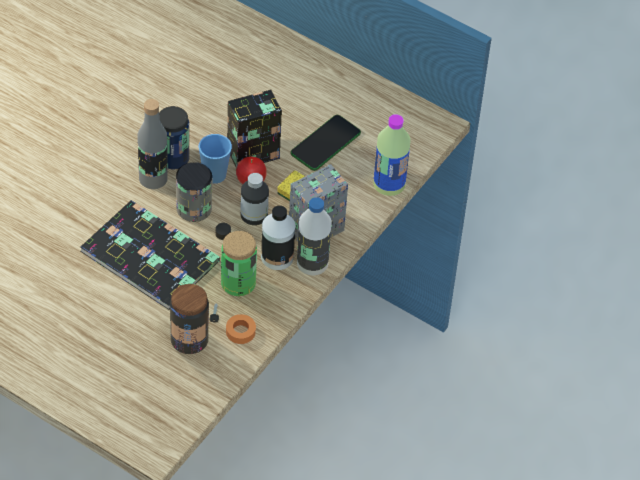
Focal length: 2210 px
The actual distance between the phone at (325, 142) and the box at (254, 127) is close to 0.7 ft.
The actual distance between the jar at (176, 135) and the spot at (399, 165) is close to 1.5 ft.
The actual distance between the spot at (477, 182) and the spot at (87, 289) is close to 5.0 ft.
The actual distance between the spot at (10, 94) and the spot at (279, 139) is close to 2.0 ft.
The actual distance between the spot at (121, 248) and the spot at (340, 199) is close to 1.5 ft.
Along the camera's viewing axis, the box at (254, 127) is 14.9 ft out.
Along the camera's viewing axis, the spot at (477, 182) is 18.5 ft out.
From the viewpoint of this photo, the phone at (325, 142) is 15.4 ft away.
